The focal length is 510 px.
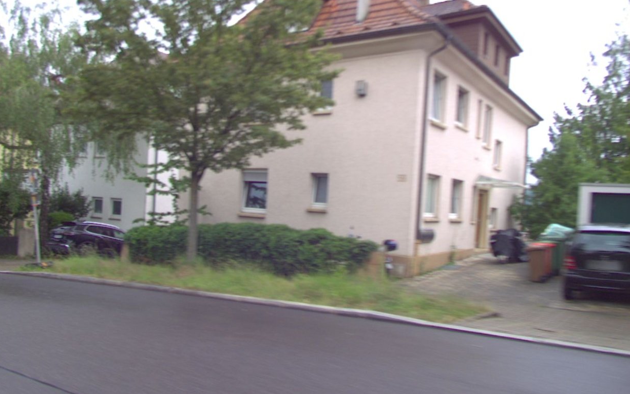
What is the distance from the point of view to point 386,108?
14577 mm

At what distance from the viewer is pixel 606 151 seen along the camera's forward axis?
29917 mm

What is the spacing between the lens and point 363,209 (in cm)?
1488

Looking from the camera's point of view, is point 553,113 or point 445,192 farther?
point 553,113

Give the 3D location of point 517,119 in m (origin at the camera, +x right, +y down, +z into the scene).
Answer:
(9.13, -3.37, 23.42)

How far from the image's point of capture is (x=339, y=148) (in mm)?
15393

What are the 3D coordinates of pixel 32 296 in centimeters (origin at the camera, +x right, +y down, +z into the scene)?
(-533, 182, 948)

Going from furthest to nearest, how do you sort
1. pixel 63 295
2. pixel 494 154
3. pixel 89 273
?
pixel 494 154
pixel 89 273
pixel 63 295

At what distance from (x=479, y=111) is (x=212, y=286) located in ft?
42.7

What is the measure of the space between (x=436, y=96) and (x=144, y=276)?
10.0 metres

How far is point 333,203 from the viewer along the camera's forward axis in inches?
608

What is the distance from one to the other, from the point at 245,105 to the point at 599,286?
7811 mm

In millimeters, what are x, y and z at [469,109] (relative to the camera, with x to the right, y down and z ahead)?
(5280, -2883, 17667)

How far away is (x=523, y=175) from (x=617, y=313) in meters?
16.4

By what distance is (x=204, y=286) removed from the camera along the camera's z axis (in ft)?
32.1

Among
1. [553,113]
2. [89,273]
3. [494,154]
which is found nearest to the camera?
[89,273]

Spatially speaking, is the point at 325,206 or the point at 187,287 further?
the point at 325,206

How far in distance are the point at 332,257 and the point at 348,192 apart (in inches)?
106

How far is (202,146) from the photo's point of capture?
10.7 m

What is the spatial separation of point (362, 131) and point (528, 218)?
449 inches

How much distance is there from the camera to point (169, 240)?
16075 mm

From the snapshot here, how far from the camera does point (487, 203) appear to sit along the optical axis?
20196mm
